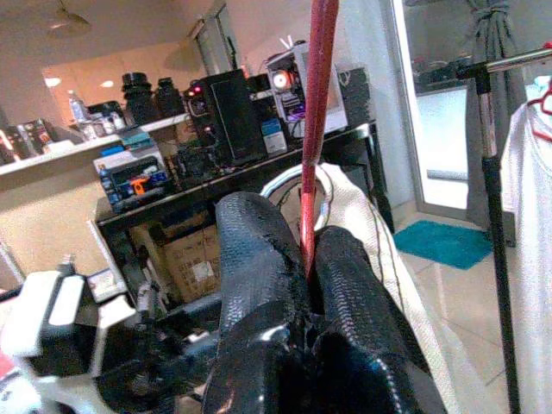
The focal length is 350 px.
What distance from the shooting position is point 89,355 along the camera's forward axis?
16.7 cm

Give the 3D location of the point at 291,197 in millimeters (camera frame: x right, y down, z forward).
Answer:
(6, -3, 114)

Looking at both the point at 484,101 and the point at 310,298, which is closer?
the point at 310,298

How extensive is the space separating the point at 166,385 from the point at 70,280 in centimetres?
7.4

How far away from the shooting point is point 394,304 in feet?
0.22

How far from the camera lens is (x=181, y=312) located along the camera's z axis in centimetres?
20.6

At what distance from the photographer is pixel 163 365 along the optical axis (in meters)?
0.19

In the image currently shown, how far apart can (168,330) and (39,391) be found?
62mm

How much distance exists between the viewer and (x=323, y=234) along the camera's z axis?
8.6 cm

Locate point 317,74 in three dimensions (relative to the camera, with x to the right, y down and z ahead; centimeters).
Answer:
(0.8, -2.5, 6.8)

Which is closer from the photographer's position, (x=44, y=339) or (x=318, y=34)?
(x=318, y=34)

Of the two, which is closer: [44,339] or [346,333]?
[346,333]

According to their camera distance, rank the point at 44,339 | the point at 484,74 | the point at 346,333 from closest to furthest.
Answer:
the point at 346,333 < the point at 44,339 < the point at 484,74

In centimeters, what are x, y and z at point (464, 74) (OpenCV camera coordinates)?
(34.9, -24.1, 64.4)

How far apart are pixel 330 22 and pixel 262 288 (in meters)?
0.05

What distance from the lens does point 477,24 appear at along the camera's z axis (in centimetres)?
120.2

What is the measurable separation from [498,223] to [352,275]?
69.5 cm

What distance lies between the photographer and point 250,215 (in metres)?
0.08

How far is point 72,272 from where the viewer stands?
170 mm

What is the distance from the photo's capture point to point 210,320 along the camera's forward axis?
20.7cm

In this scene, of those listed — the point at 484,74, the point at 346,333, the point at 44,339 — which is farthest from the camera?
the point at 484,74

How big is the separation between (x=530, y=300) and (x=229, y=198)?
2.656 feet

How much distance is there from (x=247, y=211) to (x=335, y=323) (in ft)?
0.10
